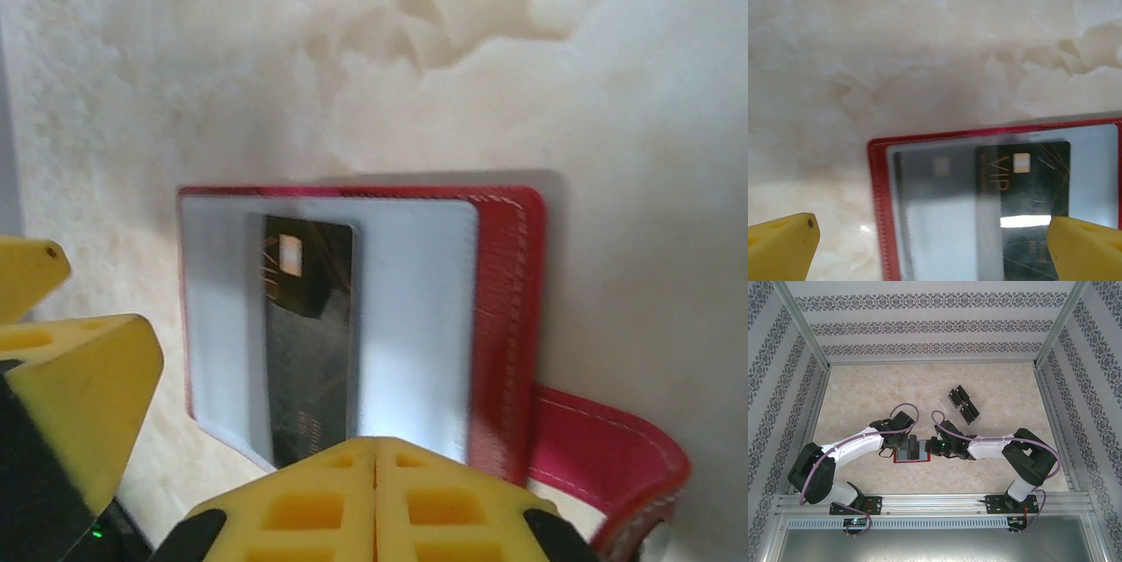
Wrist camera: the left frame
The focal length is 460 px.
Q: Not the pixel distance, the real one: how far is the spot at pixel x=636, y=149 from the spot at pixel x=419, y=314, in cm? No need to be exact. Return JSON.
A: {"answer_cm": 6}
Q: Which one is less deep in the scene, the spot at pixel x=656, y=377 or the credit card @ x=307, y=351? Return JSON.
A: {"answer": "spot at pixel x=656, y=377"}
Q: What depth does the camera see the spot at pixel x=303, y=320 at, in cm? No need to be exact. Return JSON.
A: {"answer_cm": 14}
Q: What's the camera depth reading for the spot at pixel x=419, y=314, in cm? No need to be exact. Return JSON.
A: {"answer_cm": 11}
